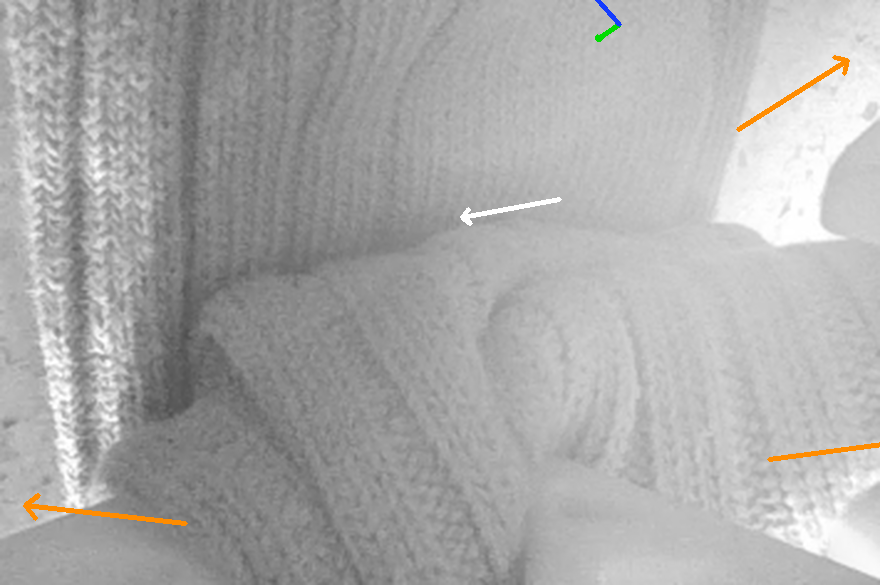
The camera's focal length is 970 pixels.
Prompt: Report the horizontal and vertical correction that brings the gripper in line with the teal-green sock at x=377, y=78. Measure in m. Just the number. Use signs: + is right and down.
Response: (-0.001, -0.039)

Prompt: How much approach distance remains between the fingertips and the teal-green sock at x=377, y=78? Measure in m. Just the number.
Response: 0.014

